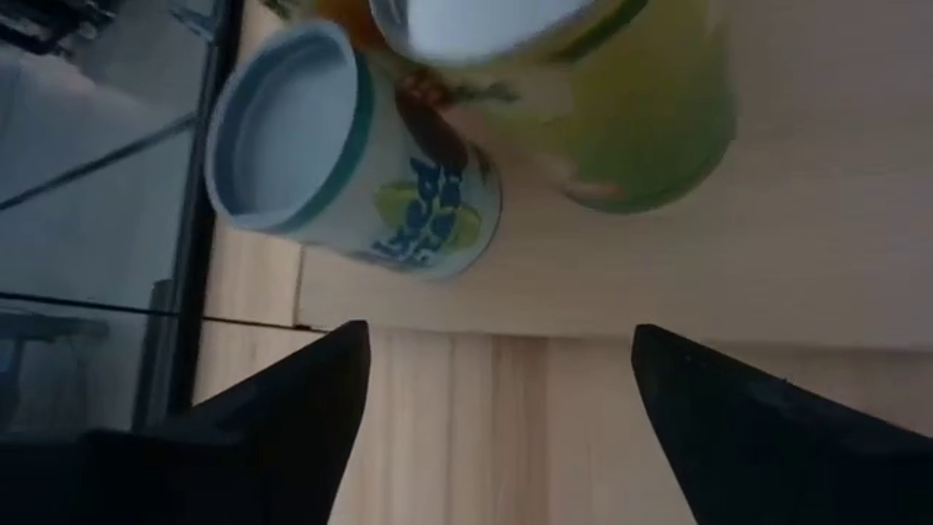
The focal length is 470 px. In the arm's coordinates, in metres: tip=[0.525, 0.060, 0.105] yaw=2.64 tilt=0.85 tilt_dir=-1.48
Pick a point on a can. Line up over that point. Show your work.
Can: at (344, 172)
Spot straight below the gripper: (604, 375)
Error right in the image ~ -0.040 m
Error up in the image ~ 0.048 m
Image right, in the arm's axes = (cos(yaw), sin(yaw)) = (cos(2.64), sin(2.64)) = (-0.877, 0.481)
Image up, in the arm's axes = (-sin(yaw), cos(yaw)) = (-0.481, -0.877)
Move = error right * image right + error up * image up = -0.040 * (-0.877, 0.481) + 0.048 * (-0.481, -0.877) = (0.012, -0.061) m
Goal = tip + move = (0.525, 0.060) + (0.012, -0.061) = (0.537, -0.001) m
Distance to move = sqrt(0.012**2 + (-0.061)**2) = 0.062 m
Lined up before the move (within 0.02 m)? 0.062 >= 0.02, so no
